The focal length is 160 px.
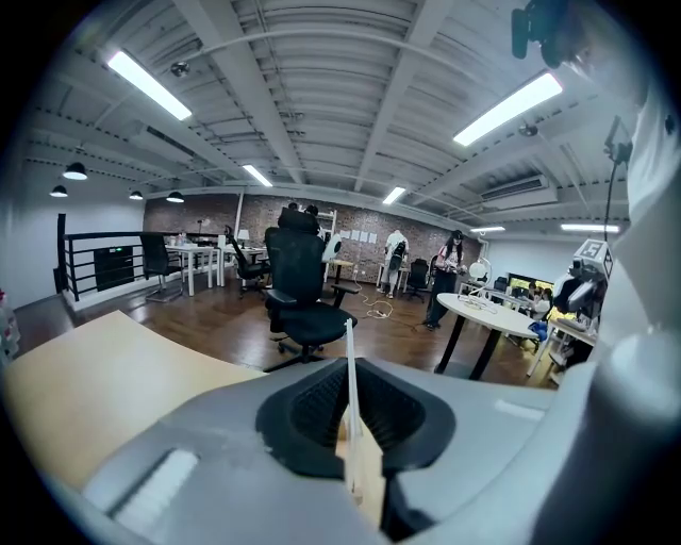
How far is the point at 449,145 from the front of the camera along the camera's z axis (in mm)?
1712

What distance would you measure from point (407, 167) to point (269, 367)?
365.5 centimetres

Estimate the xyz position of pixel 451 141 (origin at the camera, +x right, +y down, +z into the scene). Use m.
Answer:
(1.520, -1.901, 1.613)

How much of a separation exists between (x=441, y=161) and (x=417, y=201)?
151.0 centimetres

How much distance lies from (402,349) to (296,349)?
114.3 cm

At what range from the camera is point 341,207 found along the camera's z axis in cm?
430.6

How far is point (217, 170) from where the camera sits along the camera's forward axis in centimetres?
320.7

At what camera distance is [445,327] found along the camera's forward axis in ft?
7.638

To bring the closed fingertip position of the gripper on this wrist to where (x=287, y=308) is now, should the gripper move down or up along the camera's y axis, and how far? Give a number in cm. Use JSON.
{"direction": "down", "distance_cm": 18.2}

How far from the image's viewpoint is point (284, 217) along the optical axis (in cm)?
108.9

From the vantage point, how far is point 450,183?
234.9 centimetres

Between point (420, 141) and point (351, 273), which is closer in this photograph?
point (420, 141)

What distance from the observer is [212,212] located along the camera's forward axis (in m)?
3.773

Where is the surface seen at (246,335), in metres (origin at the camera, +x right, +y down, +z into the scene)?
(-1.003, 0.623, 1.446)

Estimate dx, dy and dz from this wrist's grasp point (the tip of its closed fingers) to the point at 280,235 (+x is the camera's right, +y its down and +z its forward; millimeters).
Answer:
(-451, -330, 949)

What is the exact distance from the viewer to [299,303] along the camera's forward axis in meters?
1.164

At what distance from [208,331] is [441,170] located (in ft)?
13.933

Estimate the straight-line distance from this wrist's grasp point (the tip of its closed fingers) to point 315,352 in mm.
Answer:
1517

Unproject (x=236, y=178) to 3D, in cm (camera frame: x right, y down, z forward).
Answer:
(-289.8, -262.9, 347.9)

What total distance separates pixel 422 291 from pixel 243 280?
4.752 m

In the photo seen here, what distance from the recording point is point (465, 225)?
4.078 meters

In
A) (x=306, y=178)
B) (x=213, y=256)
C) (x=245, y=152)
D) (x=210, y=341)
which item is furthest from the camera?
(x=306, y=178)

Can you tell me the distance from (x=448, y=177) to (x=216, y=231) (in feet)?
19.206

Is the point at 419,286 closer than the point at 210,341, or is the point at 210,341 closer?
the point at 210,341

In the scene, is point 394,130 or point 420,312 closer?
point 394,130

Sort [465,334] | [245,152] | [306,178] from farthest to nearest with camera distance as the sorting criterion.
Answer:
[306,178]
[245,152]
[465,334]

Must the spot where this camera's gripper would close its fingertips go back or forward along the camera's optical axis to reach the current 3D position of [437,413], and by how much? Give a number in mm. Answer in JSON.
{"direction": "back", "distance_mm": 57}
